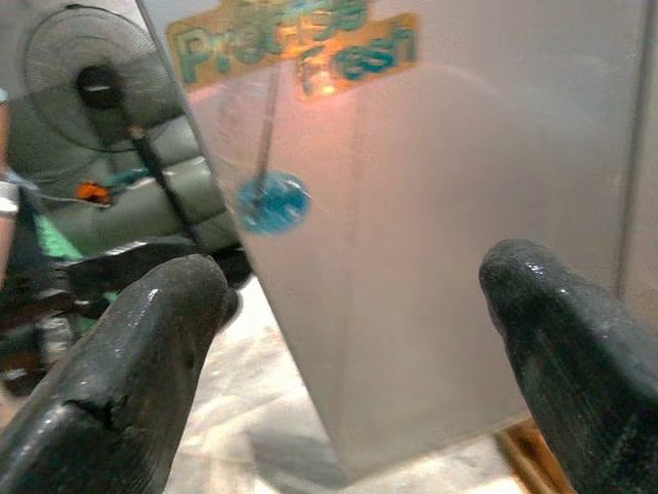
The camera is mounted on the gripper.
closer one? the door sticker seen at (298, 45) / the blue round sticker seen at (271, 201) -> door sticker
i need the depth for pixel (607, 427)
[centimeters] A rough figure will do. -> 6
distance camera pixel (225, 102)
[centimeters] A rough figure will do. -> 38
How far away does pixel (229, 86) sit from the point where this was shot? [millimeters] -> 378
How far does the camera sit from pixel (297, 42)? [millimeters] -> 369
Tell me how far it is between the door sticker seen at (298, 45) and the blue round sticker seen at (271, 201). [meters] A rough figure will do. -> 0.15
